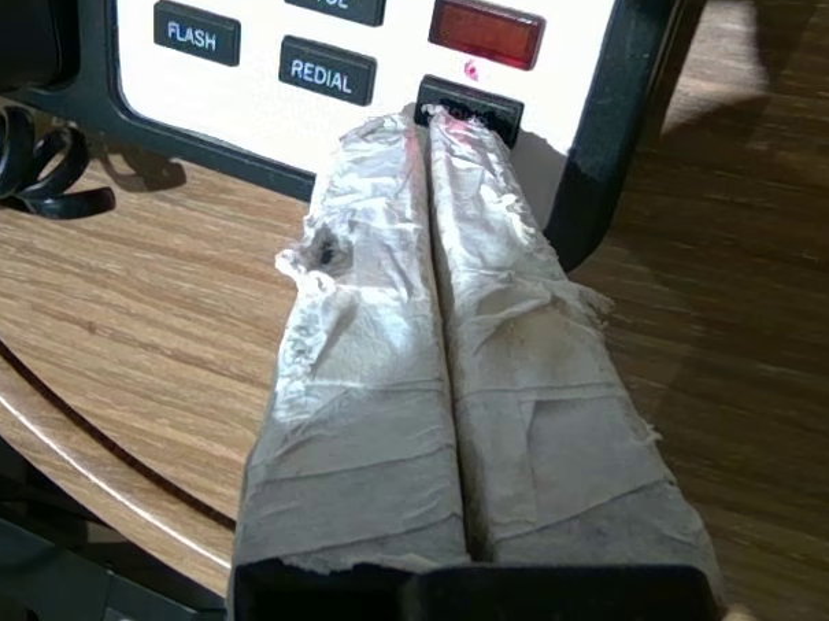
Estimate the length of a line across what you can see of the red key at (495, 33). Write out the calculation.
True size ≈ 1.4 cm
Opposite edges: (433, 16), (539, 46)
Apparent size = √((539 - 433)² + (46 - 16)²) = 110 px
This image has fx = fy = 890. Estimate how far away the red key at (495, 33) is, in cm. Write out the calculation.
Depth = focal length · true size / apparent size = 890 · 1.4 / 110 = 11.3 cm
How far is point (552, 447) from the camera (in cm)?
8.1
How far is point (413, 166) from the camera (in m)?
0.109
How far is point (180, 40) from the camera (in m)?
0.128
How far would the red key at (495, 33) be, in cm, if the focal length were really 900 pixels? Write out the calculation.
Depth = focal length · true size / apparent size = 900 · 1.4 / 110 = 11.5 cm
